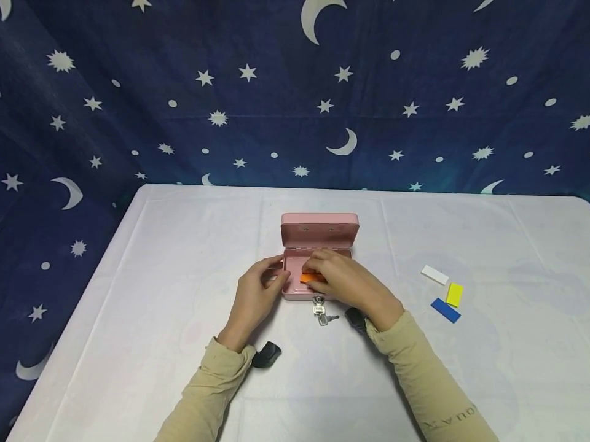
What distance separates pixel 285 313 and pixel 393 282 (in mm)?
203

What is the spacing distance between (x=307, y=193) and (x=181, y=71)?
0.354 m

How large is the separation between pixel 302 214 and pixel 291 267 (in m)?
0.131

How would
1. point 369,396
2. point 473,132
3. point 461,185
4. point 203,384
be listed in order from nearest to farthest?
point 203,384 < point 369,396 < point 473,132 < point 461,185

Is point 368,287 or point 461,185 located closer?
point 368,287

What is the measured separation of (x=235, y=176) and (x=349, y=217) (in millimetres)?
307

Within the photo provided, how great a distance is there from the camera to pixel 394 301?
0.398 metres

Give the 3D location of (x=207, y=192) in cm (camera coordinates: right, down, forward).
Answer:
(-20.3, -7.3, 66.1)

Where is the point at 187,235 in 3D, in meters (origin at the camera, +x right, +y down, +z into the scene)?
(-0.224, 0.032, 0.590)

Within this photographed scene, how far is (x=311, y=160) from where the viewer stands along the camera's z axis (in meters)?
0.602

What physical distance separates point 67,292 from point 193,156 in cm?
35.9

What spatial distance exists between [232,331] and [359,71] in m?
0.478

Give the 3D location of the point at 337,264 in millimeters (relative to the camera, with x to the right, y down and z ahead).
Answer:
(64, 73, 433)

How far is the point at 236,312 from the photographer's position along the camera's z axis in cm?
42.9

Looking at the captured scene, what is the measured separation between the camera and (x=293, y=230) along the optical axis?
1.739 ft

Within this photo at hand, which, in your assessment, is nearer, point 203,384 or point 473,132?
point 203,384

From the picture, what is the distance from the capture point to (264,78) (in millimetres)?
457

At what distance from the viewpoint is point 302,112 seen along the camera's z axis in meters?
0.508

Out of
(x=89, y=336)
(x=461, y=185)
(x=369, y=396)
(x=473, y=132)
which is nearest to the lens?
(x=369, y=396)

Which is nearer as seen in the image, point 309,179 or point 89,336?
point 89,336

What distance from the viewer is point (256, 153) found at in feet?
1.949

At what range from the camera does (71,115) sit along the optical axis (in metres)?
0.491

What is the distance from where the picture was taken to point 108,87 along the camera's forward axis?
46.5cm
